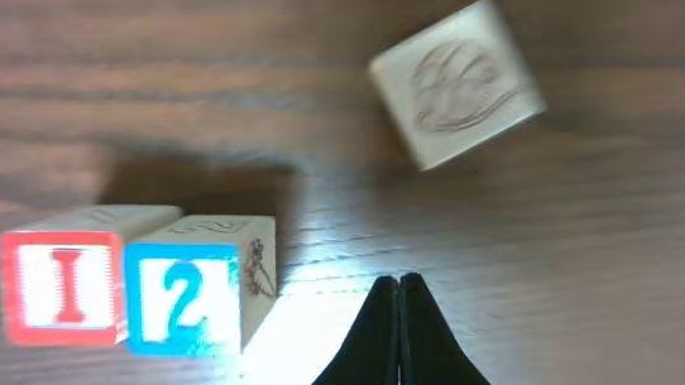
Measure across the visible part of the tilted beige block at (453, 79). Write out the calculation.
Real size: about 3.0 cm
Endpoints: (426, 28), (485, 140)
Size in the image = sqrt((485 - 426)^2 + (140 - 28)^2) = 127 px
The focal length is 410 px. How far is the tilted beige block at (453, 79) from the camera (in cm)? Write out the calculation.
Distance from the camera = focal length * real size / size in the image = 410 * 3.0 / 127 = 9.7 cm
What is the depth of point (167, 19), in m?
0.13
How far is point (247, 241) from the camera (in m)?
0.11
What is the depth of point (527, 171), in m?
0.13
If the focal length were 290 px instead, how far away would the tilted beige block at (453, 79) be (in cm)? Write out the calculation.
Distance from the camera = focal length * real size / size in the image = 290 * 3.0 / 127 = 6.9 cm
